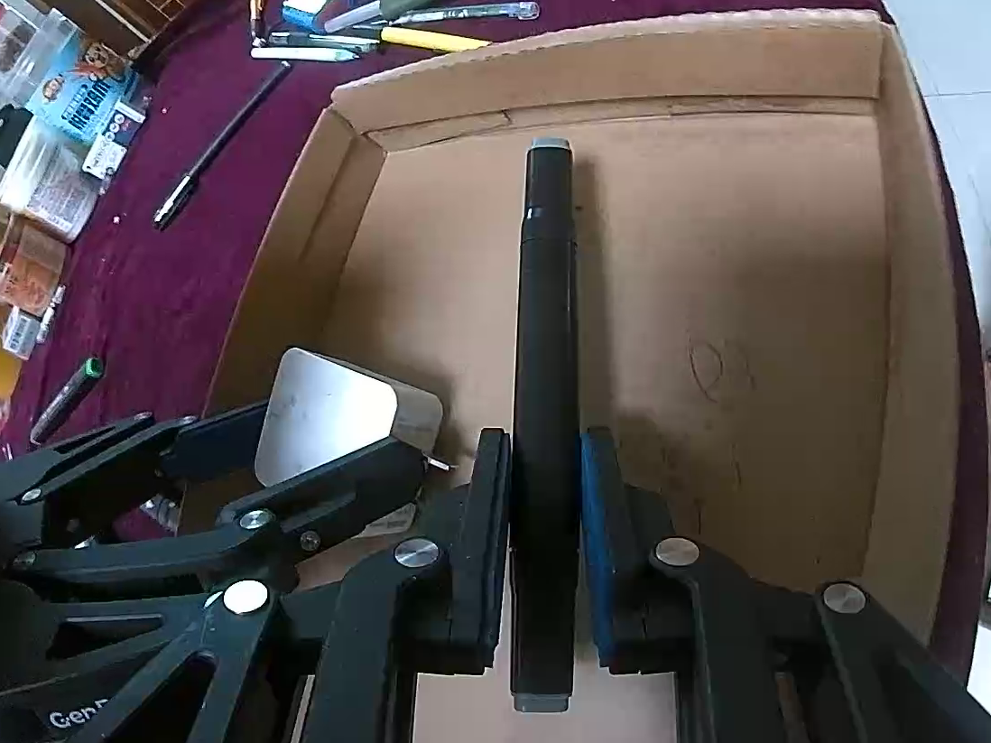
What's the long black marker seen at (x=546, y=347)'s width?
1.5 centimetres
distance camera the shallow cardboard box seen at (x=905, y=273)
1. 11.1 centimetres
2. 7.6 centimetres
1
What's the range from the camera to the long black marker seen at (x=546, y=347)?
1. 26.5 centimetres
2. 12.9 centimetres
2
